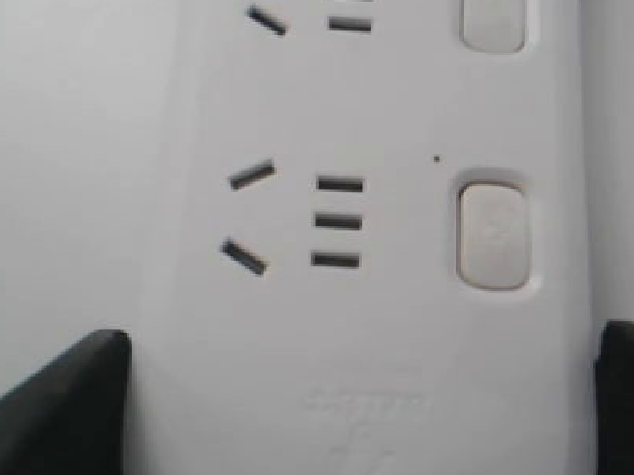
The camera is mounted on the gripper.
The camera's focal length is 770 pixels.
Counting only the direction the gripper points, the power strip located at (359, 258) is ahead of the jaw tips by 0.6 centimeters.
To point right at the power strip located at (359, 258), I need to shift 0.1 centimeters to the left and 2.4 centimeters up.
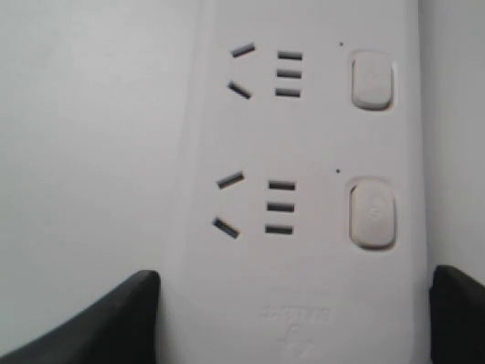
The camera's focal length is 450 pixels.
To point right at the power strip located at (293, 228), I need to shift 0.1 centimeters to the left and 2.4 centimeters up.
